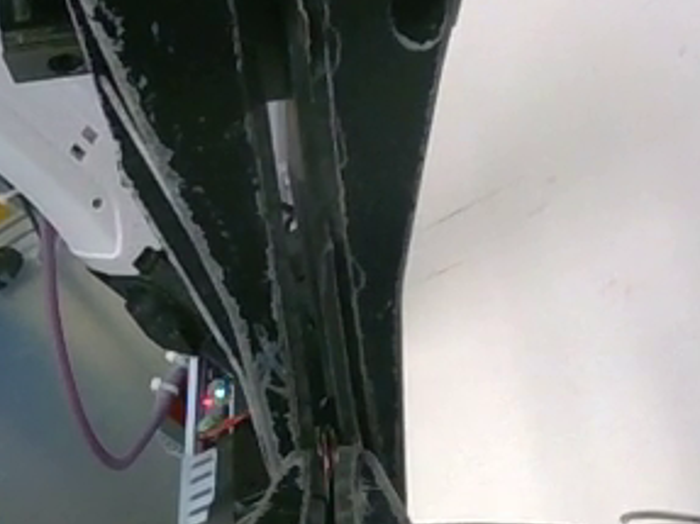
checking depth order, the surface at (18, 86) or the surface at (445, 106) nearer the camera?
Answer: surface at (18, 86)
Tell me whether the surface at (25, 349) is closer to the camera than the surface at (640, 347).
Answer: Nope
So how much further back is the surface at (45, 520) than the surface at (245, 162), then, in cm? Digits only.
Answer: 57.0
How far away does the surface at (189, 79) sit from the point where this was shot, in cm? Digits only.
Answer: 13.0
